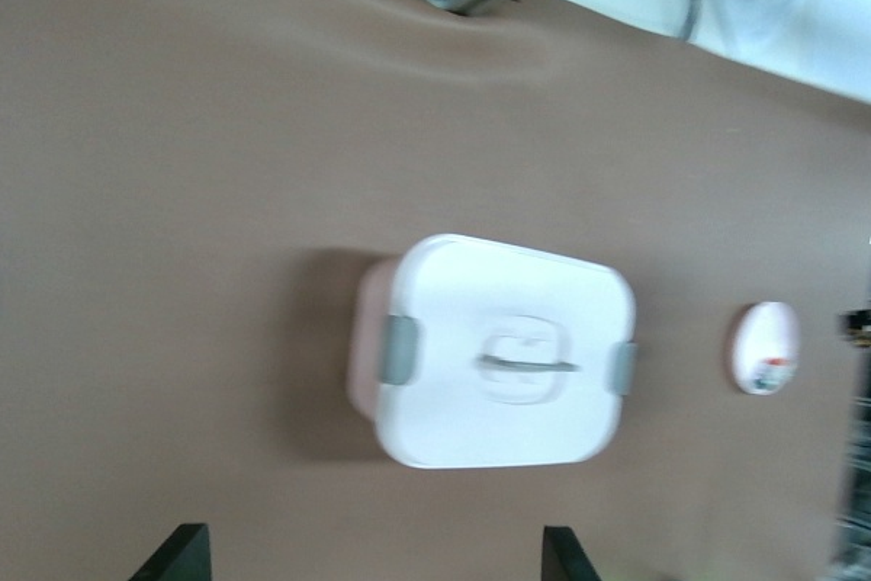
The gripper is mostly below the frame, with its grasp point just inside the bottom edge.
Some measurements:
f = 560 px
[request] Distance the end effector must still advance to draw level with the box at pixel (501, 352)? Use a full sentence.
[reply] In the gripper's forward direction, the gap from the tips to the box at pixel (501, 352) measures 436 mm.
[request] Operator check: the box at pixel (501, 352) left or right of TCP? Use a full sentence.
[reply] The lateral correction needed for the box at pixel (501, 352) is to the right.
